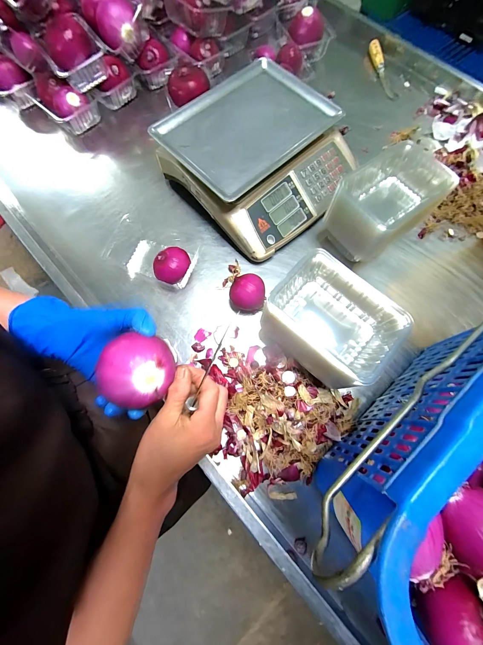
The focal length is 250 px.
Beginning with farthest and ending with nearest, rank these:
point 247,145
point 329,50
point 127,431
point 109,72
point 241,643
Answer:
1. point 241,643
2. point 329,50
3. point 109,72
4. point 247,145
5. point 127,431

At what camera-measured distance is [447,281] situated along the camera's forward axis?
0.552m

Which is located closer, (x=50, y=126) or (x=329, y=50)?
(x=50, y=126)

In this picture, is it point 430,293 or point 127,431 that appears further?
point 430,293

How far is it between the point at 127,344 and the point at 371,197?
0.524 metres

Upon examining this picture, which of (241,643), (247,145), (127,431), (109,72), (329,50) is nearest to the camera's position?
(127,431)

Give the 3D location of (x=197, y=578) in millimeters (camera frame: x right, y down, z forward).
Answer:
(-179, 1039, 1021)

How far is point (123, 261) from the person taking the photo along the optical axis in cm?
55.1

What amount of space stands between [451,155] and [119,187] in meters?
0.811

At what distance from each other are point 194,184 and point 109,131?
42.7 centimetres

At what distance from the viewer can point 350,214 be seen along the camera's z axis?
448mm

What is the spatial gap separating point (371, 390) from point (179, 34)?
101.7cm

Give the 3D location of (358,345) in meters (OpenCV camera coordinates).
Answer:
(0.182, 0.036, 0.391)

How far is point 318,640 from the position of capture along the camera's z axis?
3.106 ft

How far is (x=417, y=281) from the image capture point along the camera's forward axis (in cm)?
55.0

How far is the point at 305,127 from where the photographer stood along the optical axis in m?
0.528

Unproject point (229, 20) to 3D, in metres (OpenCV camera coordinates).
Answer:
(-0.032, -0.814, 0.680)

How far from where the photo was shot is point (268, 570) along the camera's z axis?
1.017 m

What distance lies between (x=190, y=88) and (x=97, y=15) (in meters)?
0.235

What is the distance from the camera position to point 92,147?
2.117 ft

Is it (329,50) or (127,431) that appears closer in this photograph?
(127,431)

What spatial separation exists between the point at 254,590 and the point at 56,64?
1.776m

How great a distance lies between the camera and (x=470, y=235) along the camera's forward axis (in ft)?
1.871
